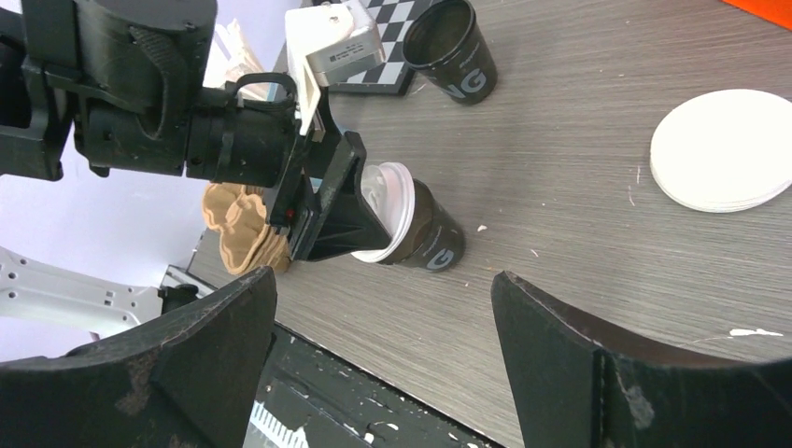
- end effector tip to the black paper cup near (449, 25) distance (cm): 41.1
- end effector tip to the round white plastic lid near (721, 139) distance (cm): 30.0
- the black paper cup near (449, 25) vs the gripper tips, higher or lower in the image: higher
